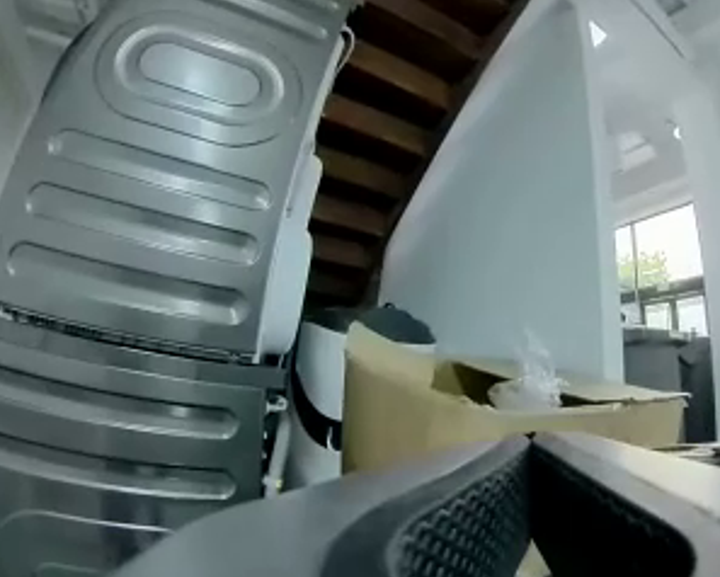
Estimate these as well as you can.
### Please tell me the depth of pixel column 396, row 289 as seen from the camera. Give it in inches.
The camera is 91.3 in from pixel column 396, row 289.

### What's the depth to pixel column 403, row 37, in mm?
I'd estimate 1437 mm.

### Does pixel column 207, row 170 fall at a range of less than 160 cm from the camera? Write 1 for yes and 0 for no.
1

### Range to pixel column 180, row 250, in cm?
That's 61.3 cm.

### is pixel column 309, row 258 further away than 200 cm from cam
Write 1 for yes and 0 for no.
0

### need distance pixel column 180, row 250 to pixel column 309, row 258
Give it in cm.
My estimate is 22.6 cm.

